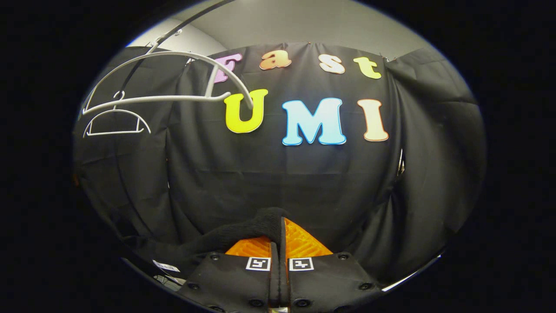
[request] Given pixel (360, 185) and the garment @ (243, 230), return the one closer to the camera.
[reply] the garment @ (243, 230)
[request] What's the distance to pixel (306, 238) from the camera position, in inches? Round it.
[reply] 4 in
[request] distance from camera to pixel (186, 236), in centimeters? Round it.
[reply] 80 cm
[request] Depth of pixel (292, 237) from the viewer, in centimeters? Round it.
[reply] 10 cm
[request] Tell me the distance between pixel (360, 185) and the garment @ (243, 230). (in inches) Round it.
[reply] 30 in
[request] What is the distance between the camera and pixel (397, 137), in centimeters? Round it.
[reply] 61 cm
